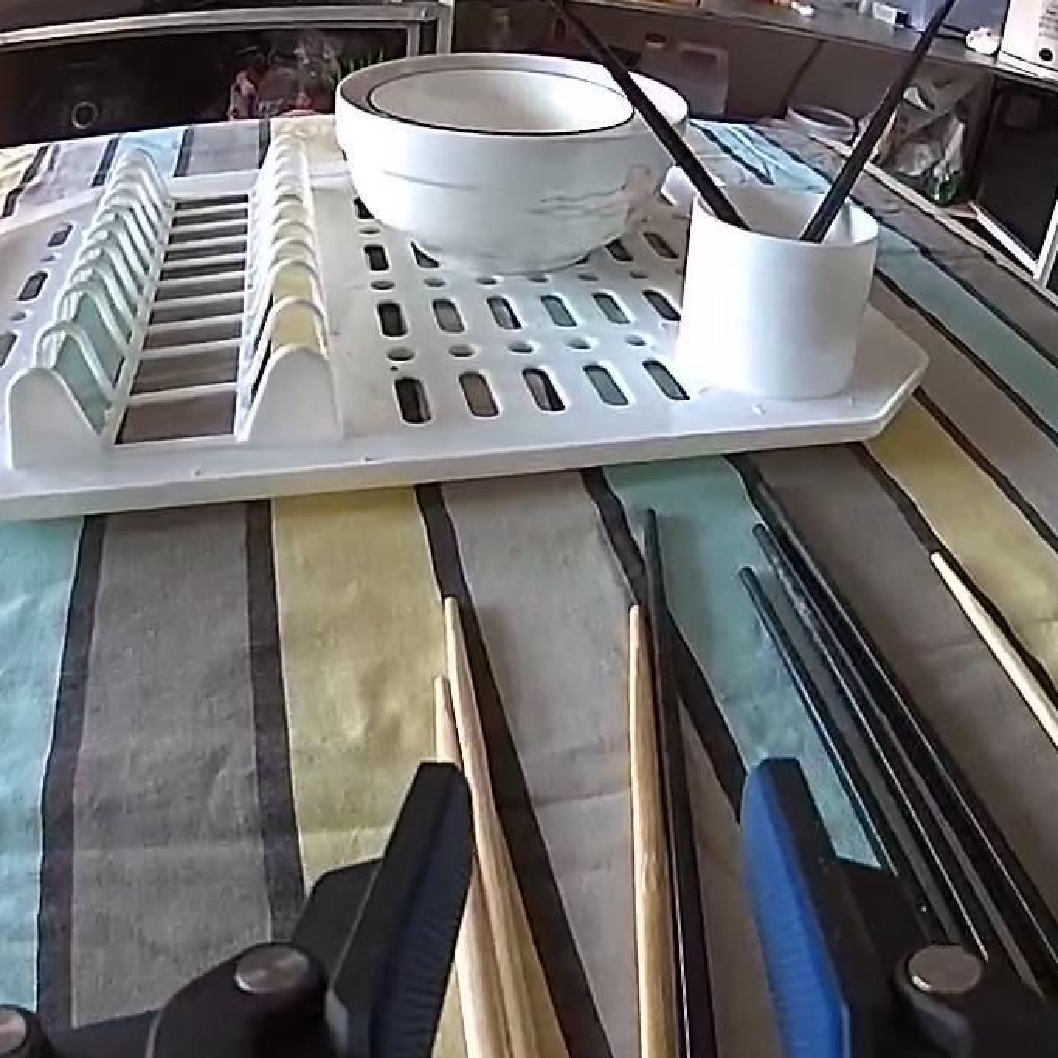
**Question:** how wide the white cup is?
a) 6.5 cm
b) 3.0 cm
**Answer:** a

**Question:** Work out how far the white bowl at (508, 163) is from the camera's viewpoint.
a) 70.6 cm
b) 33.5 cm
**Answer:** b

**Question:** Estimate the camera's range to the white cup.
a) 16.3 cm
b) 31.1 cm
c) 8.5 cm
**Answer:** b

